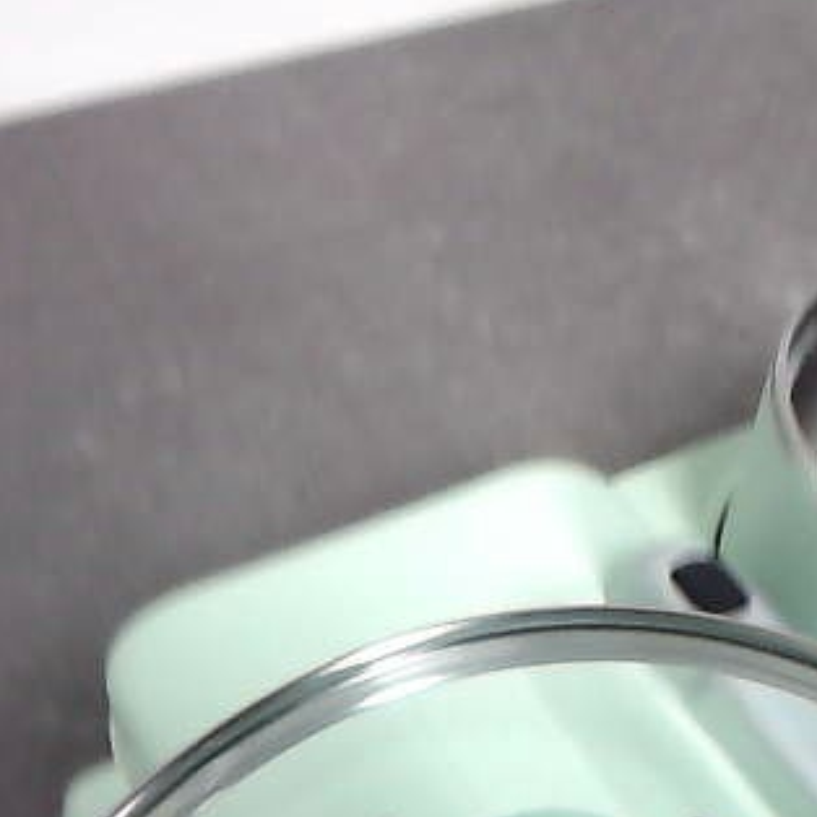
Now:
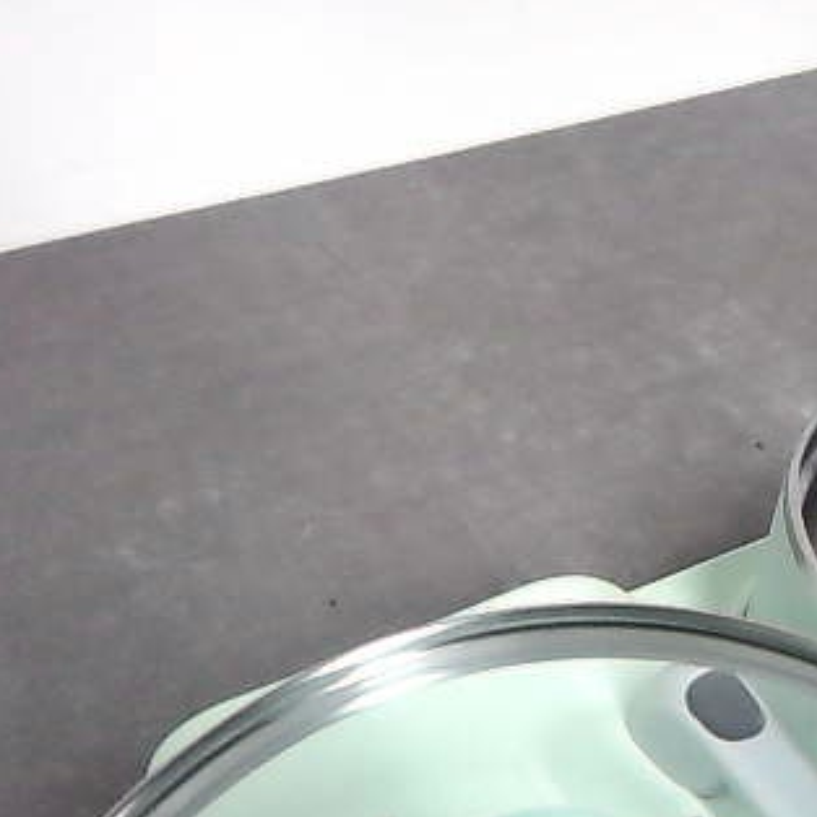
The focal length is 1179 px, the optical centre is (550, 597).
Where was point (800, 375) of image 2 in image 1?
[787, 262]
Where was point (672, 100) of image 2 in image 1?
out of view
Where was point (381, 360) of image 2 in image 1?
[350, 244]
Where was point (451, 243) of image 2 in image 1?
[423, 121]
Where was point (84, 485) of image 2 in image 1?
[39, 372]
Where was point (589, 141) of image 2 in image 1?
[569, 14]
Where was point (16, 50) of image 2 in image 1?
out of view
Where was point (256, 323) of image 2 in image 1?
[218, 204]
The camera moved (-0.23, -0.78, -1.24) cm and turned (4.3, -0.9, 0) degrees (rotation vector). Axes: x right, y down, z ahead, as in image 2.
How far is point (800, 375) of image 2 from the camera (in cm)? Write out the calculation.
Match in image 1: (787, 262)
Lens distortion: small
With the camera's turn undone = (787, 262) rotated by (-4.3, 0.9, 0) degrees = (802, 355)
Shift in y = 355 − 375 = -20 px
Pixels from centre = 355 − 597 = -242 px
Depth = (focal length × move down − pixels from centre × move ahead) ÷ shift = (1179 × (-0.78) − (-242) × (-1.24)) ÷ (-20) = (-919.62 − 300.08) ÷ (-20) = -1219.7 ÷ (-20) = 61.0 cm
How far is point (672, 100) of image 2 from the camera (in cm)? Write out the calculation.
Match in image 1: out of view, so can't triangulate
Depth by eye ≈ 78.6 cm
